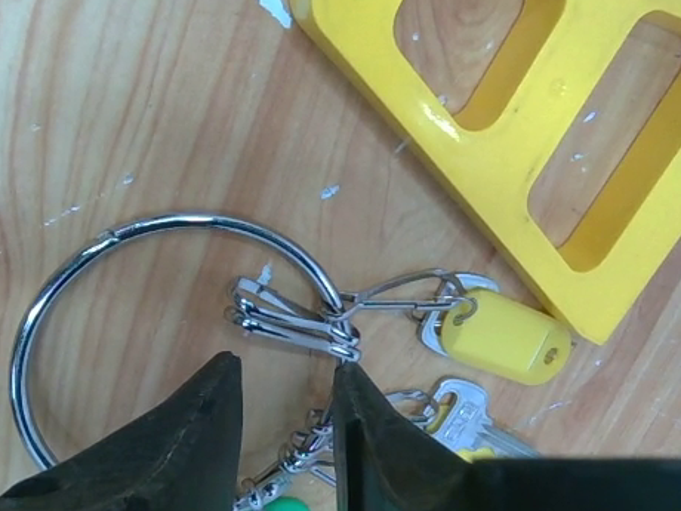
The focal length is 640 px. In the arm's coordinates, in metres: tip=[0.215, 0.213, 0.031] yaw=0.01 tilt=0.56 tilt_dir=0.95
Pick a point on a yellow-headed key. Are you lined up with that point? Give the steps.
Yellow-headed key: at (507, 341)
Spot straight below the gripper: (268, 344)
Offset right in the picture ≈ 0.071 m
Offset up in the picture ≈ -0.013 m
Picture right, in the arm's axes = (cos(yaw), sin(yaw)) = (cos(0.01), sin(0.01)) = (1.000, 0.010)
Picture up, in the arm's axes = (-sin(yaw), cos(yaw)) = (-0.010, 1.000)
Move = offset right × picture right + offset up × picture up = 0.071 × (1.000, 0.010) + (-0.013) × (-0.010, 1.000) = (0.071, -0.012) m
New position = tip + move = (0.215, 0.213) + (0.071, -0.012) = (0.286, 0.201) m
Length of the move = √(0.071² + (-0.012)²) = 0.072 m
Lined up (within 0.02 m)? 0.072 ≥ 0.02, so no
